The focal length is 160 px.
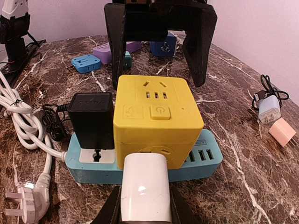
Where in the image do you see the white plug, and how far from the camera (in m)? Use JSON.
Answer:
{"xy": [142, 186], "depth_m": 0.076}

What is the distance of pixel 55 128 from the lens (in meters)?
0.180

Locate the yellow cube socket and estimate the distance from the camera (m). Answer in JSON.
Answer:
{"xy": [156, 116], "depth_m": 0.098}

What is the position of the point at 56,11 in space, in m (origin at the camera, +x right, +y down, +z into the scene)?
(-0.353, -0.404, 0.480)

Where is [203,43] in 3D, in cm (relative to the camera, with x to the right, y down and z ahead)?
(5.7, -6.8, 13.9)

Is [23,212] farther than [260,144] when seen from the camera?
No

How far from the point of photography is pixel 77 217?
0.391 feet

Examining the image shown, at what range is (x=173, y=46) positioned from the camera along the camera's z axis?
407 millimetres

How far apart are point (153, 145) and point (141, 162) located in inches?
0.77

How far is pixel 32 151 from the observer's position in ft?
0.545

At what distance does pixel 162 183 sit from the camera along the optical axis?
7.9 centimetres

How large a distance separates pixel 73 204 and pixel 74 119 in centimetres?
8.6

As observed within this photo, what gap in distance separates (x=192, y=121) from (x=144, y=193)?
0.054m

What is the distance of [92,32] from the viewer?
58.7 cm

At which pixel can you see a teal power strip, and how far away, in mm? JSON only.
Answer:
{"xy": [208, 156], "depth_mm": 150}

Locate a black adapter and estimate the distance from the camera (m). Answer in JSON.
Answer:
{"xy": [91, 121], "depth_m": 0.124}

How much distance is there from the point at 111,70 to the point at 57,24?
43.5 cm

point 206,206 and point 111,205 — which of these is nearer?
point 111,205

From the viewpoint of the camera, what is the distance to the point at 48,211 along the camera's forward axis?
0.384ft

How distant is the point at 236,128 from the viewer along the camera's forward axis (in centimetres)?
23.1

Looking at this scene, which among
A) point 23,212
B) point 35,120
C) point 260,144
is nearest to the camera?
point 23,212
